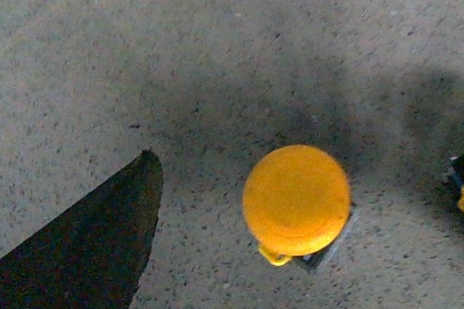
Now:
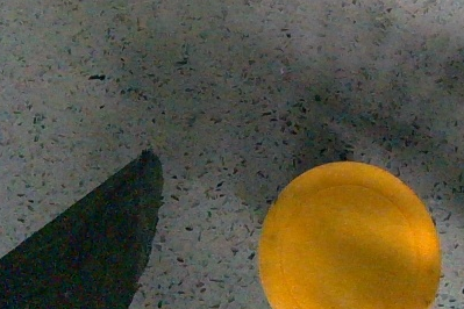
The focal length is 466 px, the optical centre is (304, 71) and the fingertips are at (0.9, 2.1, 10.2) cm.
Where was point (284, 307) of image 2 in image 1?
[258, 228]
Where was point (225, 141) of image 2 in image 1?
[227, 163]
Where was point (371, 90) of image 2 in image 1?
[331, 119]
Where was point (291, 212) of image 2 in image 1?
[260, 176]
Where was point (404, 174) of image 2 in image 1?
[357, 176]
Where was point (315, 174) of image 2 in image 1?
[274, 154]
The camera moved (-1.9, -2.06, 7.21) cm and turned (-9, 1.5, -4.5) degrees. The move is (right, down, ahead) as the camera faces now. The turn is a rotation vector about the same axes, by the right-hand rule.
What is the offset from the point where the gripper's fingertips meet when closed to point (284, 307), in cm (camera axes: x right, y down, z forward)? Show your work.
In image 1: (258, 228)
Lens distortion: small
Corrected for the turn = (258, 228) rotated by (9, -1.5, 4.5) degrees = (239, 146)
Parallax in y = 146 − 307 = -161 px
Pixels from centre = 146 − 71 = 75 px
Depth = (focal length × move down − pixels from centre × move ahead) ÷ parallax = (466 × (-2.06) − 75 × 7.21) ÷ (-161) = (-959.96 − 540.75) ÷ (-161) = -1500.71 ÷ (-161) = 9.3 cm
Right of the camera = (x − centre x) × depth ÷ focal length = (284 − 304) × 9.3 ÷ 466 = -0.4 cm
Down from the camera = (y − centre y) × depth ÷ focal length = (307 − 71) × 9.3 ÷ 466 = 4.7 cm
From the fingertips = (right, down, depth) − fingertips = (-0.4, 4.7, 9.3) − (0.9, 2.1, 10.2) = (-1.3, 2.6, -0.9) cm
Between the fingers? no
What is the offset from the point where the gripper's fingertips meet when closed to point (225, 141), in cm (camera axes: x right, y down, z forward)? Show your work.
In image 1: (227, 163)
Lens distortion: small
Corrected for the turn = (227, 163) rotated by (9, -1.5, 4.5) degrees = (212, 82)
Parallax in y = 82 − 141 = -59 px
Pixels from centre = 82 − 71 = 11 px
Depth = (focal length × move down − pixels from centre × move ahead) ÷ parallax = (466 × (-2.06) − 11 × 7.21) ÷ (-59) = (-959.96 − 79.31) ÷ (-59) = -1039.27 ÷ (-59) = 17.6 cm
Right of the camera = (x − centre x) × depth ÷ focal length = (225 − 304) × 17.6 ÷ 466 = -3.0 cm
Down from the camera = (y − centre y) × depth ÷ focal length = (141 − 71) × 17.6 ÷ 466 = 2.6 cm
From the fingertips = (right, down, depth) − fingertips = (-3.0, 2.6, 17.6) − (0.9, 2.1, 10.2) = (-3.9, 0.5, 7.4) cm
Between the fingers? no
